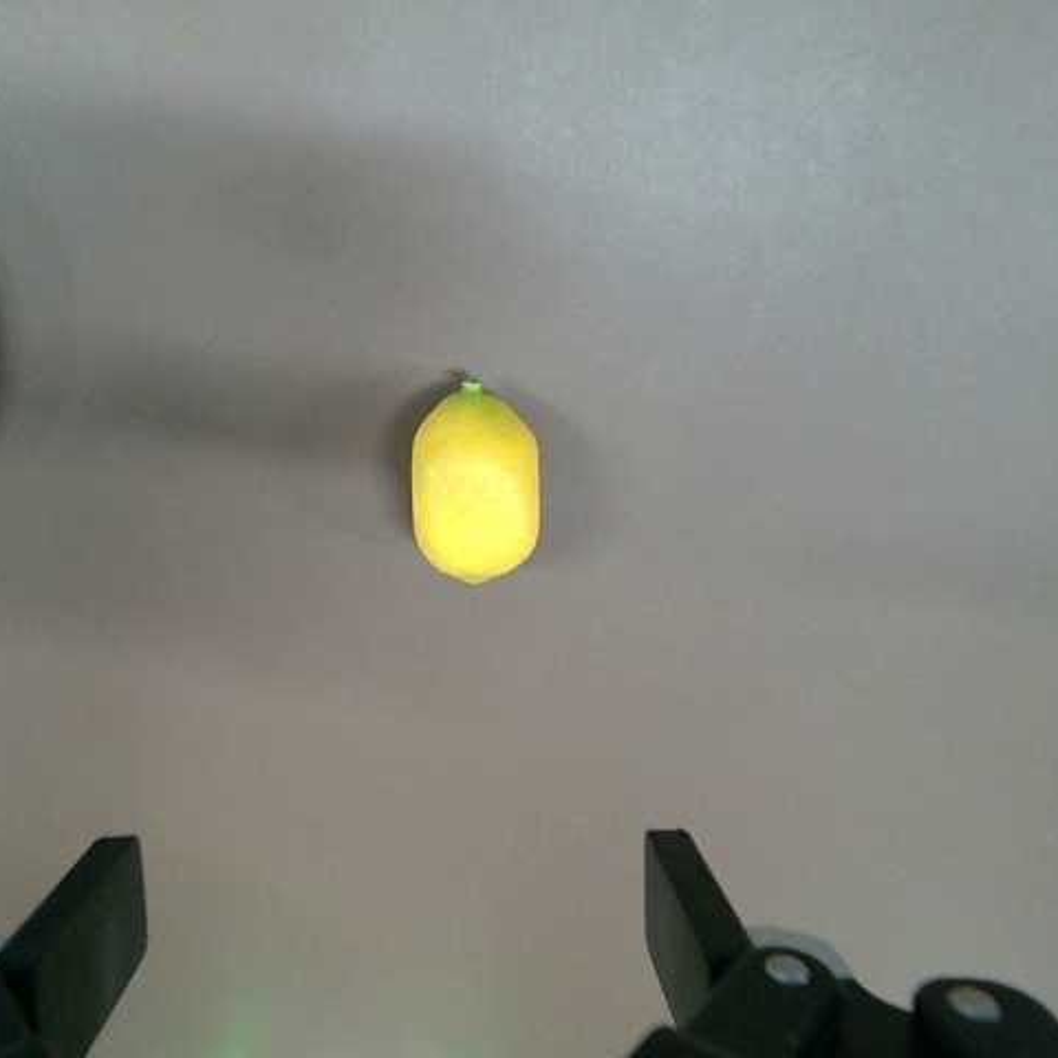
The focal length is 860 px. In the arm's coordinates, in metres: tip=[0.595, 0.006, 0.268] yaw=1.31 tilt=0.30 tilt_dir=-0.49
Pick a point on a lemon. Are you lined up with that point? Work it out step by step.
Lemon: pixel (474, 450)
Spot straight below the gripper: (455, 475)
Gap right in the picture ≈ 0.008 m
Gap up in the picture ≈ 0.009 m
Picture right, in the arm's axes = (cos(yaw), sin(yaw)) = (cos(1.31), sin(1.31)) = (0.258, 0.966)
Picture up, in the arm's axes = (-sin(yaw), cos(yaw)) = (-0.966, 0.258)
Move = gap right × picture right + gap up × picture up = 0.008 × (0.258, 0.966) + 0.009 × (-0.966, 0.258) = (-0.007, 0.010) m
Goal = tip + move = (0.595, 0.006) + (-0.007, 0.010) = (0.588, 0.016) m
Distance to move = √((-0.007)² + 0.010²) = 0.012 m
Lined up (within 0.02 m)? 0.012 < 0.02, so yes
